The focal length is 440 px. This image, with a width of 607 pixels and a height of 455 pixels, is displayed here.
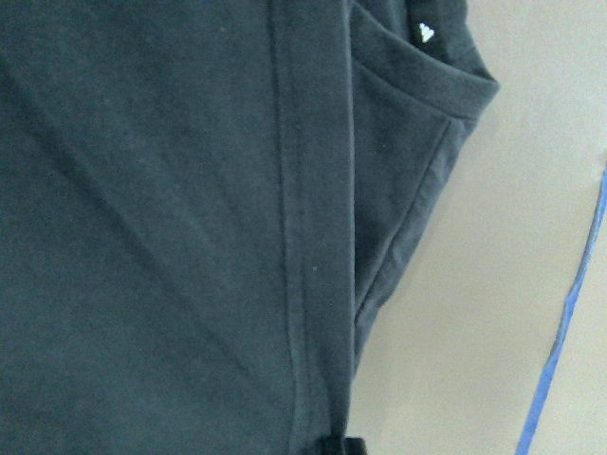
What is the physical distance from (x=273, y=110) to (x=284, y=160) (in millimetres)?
18

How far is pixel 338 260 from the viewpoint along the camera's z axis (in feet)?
0.521

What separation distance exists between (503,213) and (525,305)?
2.16 inches

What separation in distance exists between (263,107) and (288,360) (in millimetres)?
92

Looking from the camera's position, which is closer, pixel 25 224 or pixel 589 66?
pixel 25 224

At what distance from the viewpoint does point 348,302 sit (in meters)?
0.159

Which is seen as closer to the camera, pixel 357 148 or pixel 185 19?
pixel 185 19

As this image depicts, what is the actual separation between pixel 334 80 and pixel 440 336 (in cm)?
12.7

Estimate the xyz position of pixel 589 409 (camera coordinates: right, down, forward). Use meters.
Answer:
(0.174, 0.112, 0.266)

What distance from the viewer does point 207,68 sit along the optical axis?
0.145 meters

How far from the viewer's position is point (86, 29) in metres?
0.132

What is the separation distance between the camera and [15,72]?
0.128 metres

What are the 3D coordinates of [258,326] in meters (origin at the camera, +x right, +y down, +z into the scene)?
(-0.017, 0.036, 0.158)

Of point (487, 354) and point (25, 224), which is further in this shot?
point (487, 354)

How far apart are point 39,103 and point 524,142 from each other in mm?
194

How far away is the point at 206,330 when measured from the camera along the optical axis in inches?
6.07

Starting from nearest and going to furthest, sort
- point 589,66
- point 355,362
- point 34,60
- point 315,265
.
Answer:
point 34,60
point 315,265
point 355,362
point 589,66

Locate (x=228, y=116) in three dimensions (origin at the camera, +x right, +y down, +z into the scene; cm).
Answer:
(-2.6, -3.7, 14.9)

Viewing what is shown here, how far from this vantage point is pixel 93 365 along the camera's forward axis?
14.4cm

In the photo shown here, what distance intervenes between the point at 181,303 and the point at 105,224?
0.036 meters

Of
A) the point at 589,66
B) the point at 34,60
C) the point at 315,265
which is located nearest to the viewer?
the point at 34,60

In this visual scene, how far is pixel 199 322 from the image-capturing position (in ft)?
0.503

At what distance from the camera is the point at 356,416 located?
19.5 centimetres
